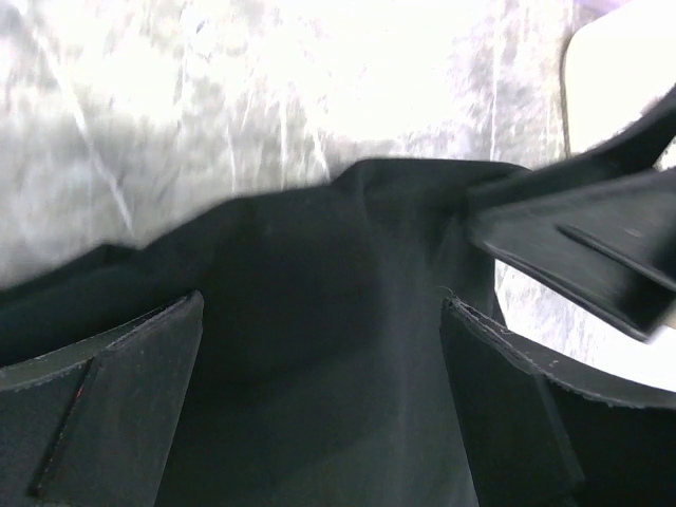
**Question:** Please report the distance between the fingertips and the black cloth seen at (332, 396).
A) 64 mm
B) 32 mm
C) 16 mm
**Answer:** A) 64 mm

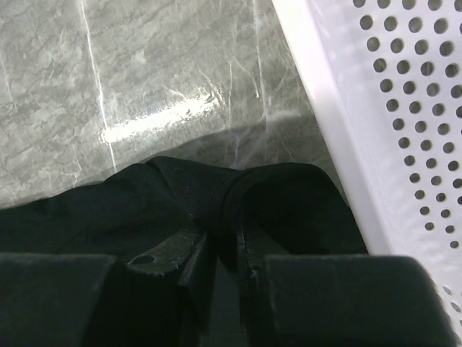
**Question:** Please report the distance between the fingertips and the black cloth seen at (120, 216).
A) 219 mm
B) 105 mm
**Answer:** B) 105 mm

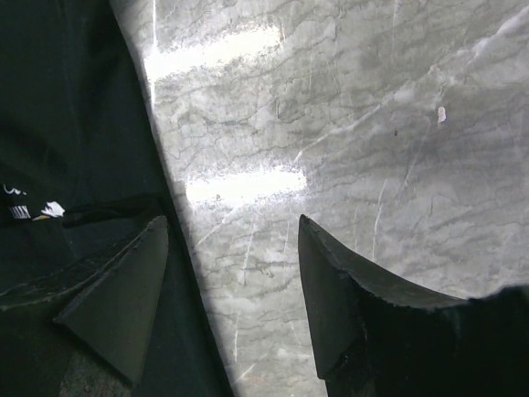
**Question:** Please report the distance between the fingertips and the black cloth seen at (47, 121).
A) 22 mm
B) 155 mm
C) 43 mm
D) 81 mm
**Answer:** B) 155 mm

